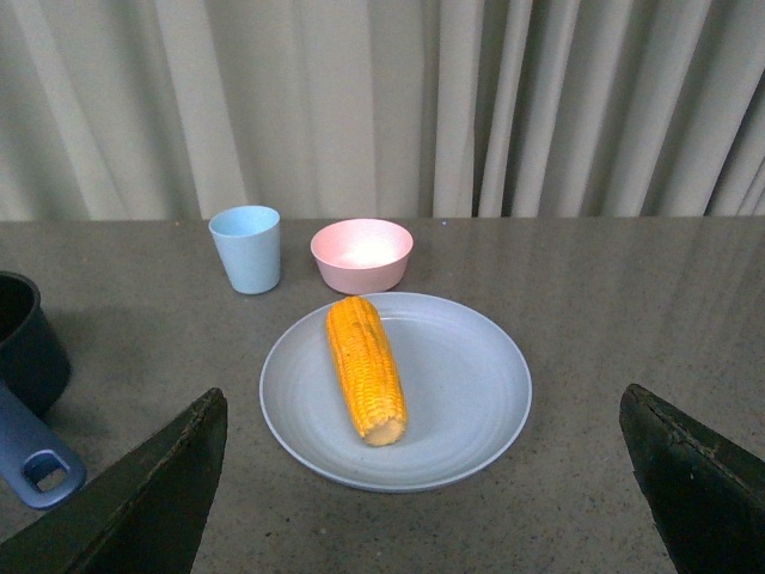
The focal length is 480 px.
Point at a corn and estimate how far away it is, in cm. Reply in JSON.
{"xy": [362, 355], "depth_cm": 38.0}
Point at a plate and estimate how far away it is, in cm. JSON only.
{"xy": [463, 371], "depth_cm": 42.8}
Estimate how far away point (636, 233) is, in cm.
66.6
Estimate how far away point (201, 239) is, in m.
0.65
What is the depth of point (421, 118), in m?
0.65
